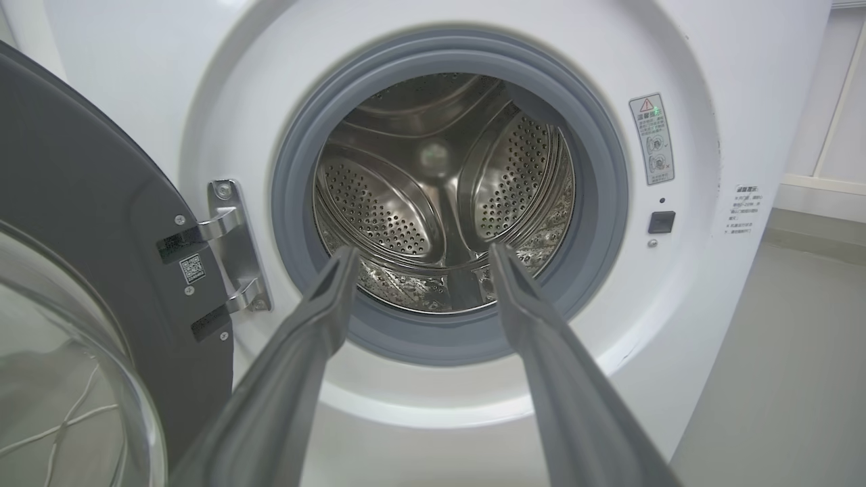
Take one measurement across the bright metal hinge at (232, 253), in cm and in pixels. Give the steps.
Real span ≈ 12.4 cm
Edges: (213, 181), (247, 308)
Span in pixels = √((247 − 213)² + (308 − 181)²) = 131 px
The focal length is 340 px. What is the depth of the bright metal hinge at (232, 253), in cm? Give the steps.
Distance from the camera = focal length × real span / span in pixels = 340 × 12.4 / 131 = 32.2 cm
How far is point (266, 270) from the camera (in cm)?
34.5
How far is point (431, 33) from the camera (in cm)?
25.9
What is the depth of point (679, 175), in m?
0.306
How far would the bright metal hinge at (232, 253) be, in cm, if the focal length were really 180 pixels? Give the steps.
Distance from the camera = focal length × real span / span in pixels = 180 × 12.4 / 131 = 17.0 cm
